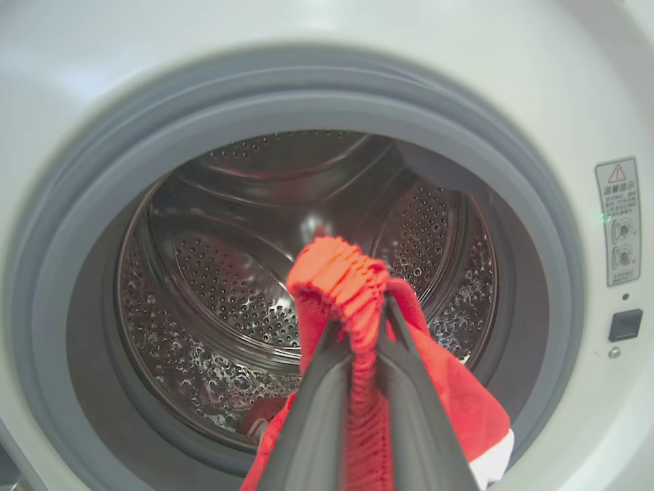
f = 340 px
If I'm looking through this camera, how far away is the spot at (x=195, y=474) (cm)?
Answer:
23.6 cm
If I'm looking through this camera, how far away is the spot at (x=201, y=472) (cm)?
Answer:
24.0 cm
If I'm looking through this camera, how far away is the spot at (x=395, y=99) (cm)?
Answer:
13.5 cm
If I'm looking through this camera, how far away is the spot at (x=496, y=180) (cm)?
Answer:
15.0 cm
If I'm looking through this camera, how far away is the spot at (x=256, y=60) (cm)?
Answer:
12.7 cm
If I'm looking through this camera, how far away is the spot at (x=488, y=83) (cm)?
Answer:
13.4 cm
